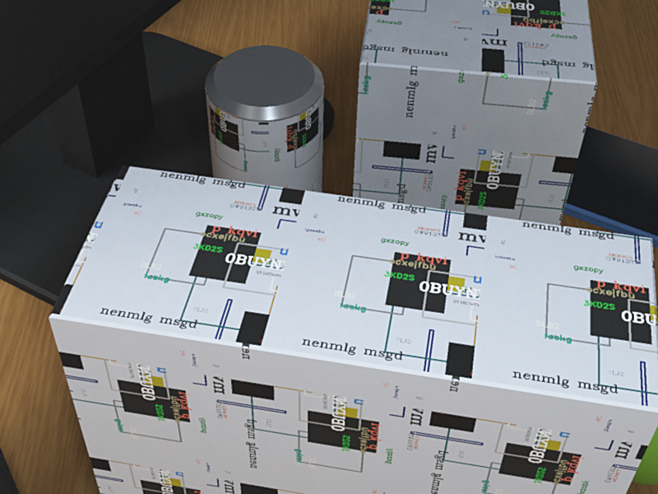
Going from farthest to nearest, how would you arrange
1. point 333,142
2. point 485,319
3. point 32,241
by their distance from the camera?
point 333,142, point 32,241, point 485,319

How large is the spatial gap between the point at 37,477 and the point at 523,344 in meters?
0.28

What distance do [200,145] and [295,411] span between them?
13.92 inches

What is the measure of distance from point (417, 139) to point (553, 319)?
0.16 metres

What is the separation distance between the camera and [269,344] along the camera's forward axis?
0.25m

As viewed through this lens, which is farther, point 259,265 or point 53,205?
point 53,205

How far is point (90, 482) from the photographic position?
0.45m

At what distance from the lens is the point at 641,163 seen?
0.59 meters

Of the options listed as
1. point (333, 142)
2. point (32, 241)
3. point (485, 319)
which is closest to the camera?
point (485, 319)

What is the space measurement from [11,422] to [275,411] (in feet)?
0.82

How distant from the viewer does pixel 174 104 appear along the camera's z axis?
623 millimetres

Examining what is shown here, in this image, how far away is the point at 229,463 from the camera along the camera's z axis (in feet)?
0.96

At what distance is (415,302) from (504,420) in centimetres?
3.7

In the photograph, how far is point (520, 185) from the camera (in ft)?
1.36

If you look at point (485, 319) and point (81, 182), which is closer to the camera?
point (485, 319)

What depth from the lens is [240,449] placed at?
285mm

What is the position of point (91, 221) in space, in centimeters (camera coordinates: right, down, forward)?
(-13.2, -1.4, 55.1)

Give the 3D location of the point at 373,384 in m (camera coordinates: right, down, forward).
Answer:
(0.011, 0.035, 0.250)

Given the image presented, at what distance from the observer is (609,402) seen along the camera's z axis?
0.24 m

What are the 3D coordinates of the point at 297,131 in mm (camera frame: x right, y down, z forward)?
(-14, -51, 437)

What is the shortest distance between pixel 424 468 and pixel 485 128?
166 millimetres

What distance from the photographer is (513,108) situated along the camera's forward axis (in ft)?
1.27

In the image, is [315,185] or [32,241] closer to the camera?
[315,185]
